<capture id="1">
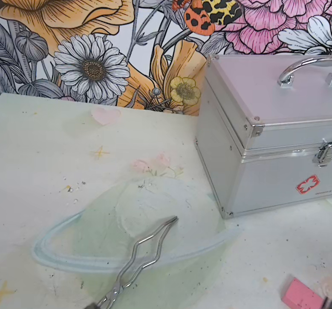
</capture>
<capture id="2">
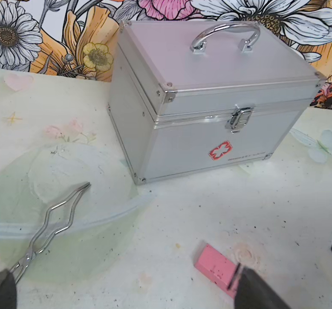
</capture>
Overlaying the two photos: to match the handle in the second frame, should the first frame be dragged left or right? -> left
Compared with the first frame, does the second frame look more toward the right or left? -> right
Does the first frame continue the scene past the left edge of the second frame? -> yes
